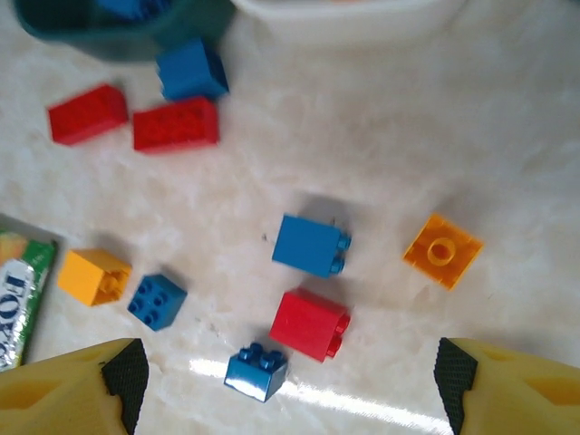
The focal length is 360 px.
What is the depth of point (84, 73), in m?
0.322
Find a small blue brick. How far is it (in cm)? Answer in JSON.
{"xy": [256, 372], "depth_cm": 22.8}
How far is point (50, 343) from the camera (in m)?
0.318
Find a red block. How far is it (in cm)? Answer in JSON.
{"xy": [311, 323], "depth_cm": 22.0}
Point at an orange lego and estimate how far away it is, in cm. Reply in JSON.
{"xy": [444, 249], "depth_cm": 19.5}
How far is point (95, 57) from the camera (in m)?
0.284
